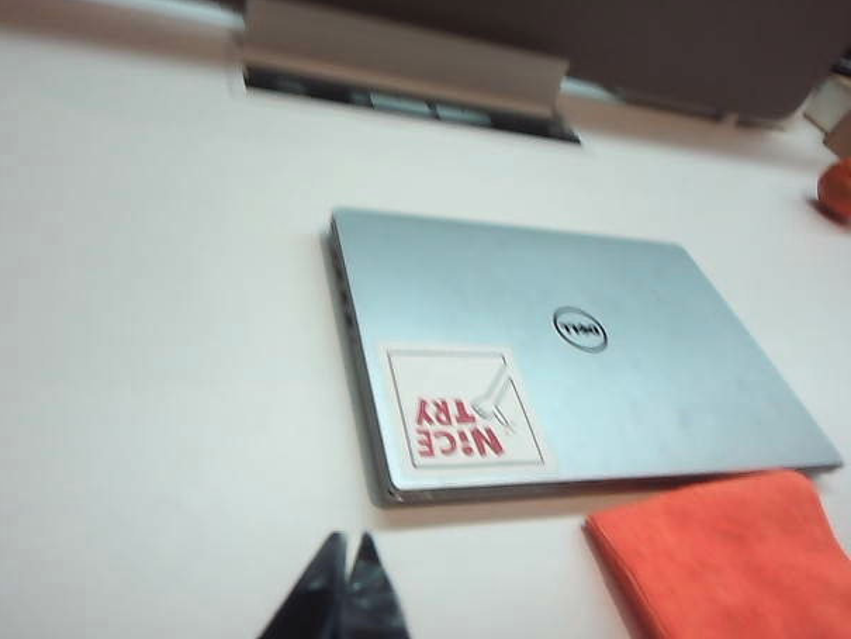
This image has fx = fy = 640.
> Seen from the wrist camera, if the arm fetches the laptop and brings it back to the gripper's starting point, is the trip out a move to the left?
No.
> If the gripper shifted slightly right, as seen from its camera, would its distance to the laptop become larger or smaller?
Smaller.
